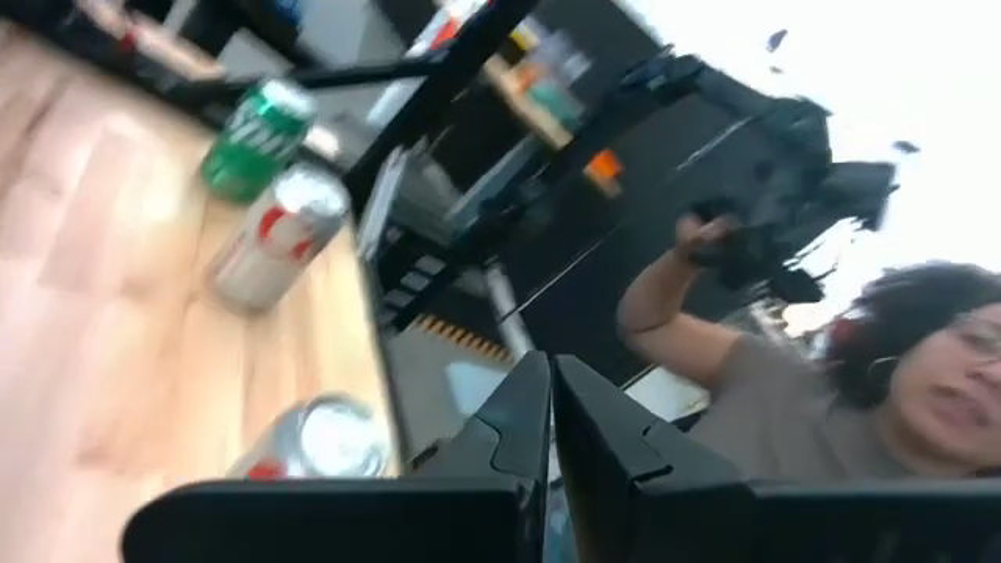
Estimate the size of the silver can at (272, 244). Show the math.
True size ≈ 13.6 cm
Opposite edges: (225, 299), (330, 177)
Size in the image = √((330 - 225)² + (299 - 177)²) = 161 px
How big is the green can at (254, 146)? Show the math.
True size ≈ 13.5 cm
Opposite edges: (222, 197), (295, 84)
Size in the image = √((295 - 222)² + (197 - 84)²) = 135 px
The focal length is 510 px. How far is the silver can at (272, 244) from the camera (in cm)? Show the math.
Depth = focal length × true size / size in the image = 510 × 13.6 / 161 = 43.1 cm
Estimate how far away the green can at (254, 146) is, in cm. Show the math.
Depth = focal length × true size / size in the image = 510 × 13.5 / 135 = 51.0 cm
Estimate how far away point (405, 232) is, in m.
0.756
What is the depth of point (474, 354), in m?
2.507
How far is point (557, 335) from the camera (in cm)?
278.5
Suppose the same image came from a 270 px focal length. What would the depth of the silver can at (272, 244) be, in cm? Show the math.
Depth = focal length × true size / size in the image = 270 × 13.6 / 161 = 22.8 cm
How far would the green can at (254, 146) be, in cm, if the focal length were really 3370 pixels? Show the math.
Depth = focal length × true size / size in the image = 3370 × 13.5 / 135 = 337.0 cm
